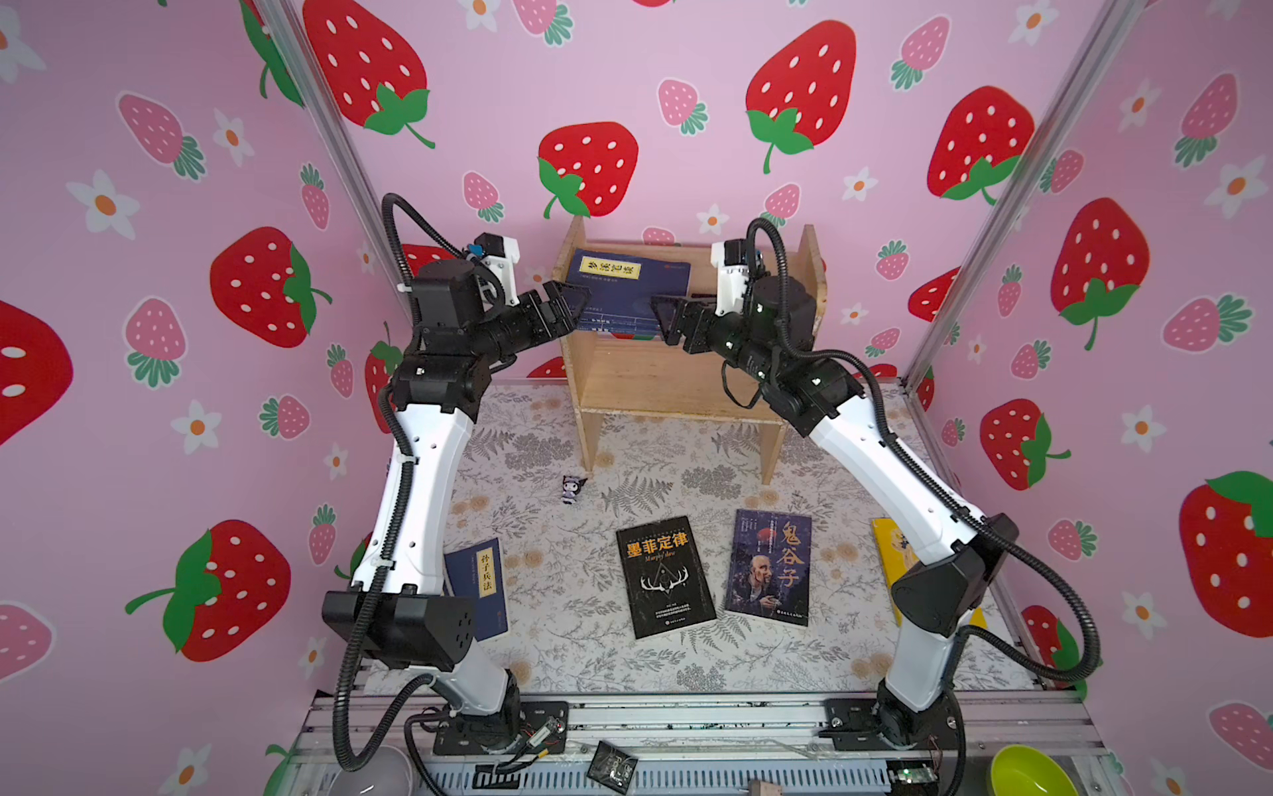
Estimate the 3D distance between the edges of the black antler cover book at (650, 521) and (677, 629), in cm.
20.8
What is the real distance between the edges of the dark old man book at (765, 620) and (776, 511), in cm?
20.8
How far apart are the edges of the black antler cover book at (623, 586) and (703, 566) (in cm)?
15.2
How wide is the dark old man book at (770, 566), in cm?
15.2
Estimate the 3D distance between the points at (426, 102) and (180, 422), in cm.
61.3
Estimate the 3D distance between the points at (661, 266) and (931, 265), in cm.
66.1
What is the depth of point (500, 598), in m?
0.876
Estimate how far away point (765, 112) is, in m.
0.815
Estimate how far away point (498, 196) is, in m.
0.925
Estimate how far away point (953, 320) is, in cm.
110.6
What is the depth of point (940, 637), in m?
0.530
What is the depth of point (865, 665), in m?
0.816
